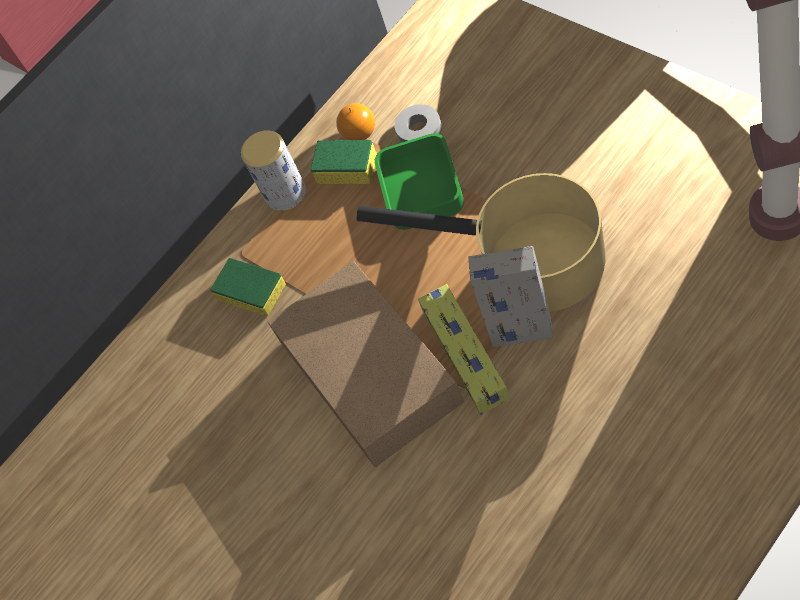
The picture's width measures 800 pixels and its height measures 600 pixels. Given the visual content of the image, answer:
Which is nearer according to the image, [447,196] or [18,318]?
[447,196]

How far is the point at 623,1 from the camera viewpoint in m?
3.224

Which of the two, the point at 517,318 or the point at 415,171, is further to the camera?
the point at 415,171

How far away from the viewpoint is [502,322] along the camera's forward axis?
170.6 cm

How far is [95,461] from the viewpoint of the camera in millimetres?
1815

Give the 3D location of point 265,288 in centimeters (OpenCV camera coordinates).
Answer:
(-19.5, -1.7, 186.4)

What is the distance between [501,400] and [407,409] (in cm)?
13.0

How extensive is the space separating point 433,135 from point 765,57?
0.573m

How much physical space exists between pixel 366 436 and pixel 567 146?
556 millimetres

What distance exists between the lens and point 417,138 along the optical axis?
1938 mm

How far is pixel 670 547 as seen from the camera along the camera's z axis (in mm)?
1568

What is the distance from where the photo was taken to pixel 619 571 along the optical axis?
1.568m

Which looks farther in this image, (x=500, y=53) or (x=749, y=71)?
(x=749, y=71)

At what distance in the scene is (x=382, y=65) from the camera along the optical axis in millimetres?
2073

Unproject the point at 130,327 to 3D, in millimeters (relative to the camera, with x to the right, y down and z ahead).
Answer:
(-403, 41, 1921)

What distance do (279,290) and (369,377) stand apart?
0.816 ft

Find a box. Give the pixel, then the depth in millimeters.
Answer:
[366,363], 1722 millimeters

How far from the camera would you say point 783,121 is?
1.567m
